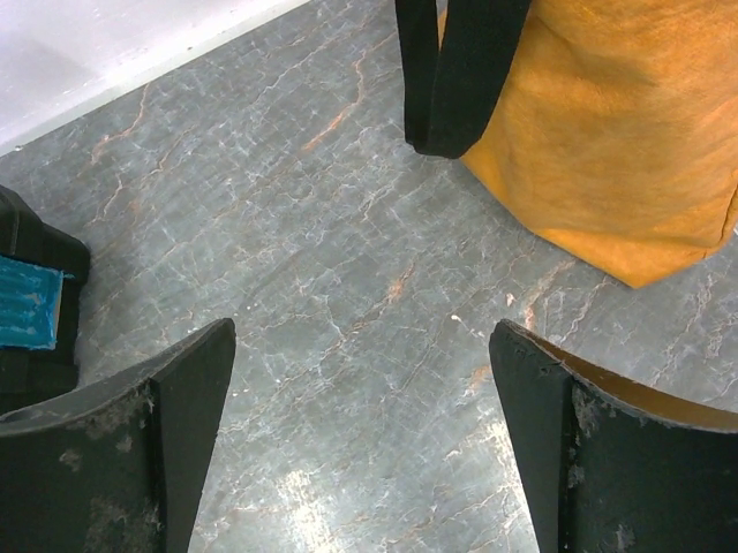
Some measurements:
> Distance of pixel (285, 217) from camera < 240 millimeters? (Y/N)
N
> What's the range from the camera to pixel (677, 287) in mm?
358
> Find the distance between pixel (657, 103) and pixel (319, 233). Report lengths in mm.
286
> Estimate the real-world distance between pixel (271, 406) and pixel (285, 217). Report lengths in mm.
173
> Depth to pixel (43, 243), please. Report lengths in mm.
389
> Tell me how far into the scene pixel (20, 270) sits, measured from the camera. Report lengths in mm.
355
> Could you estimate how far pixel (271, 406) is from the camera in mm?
389
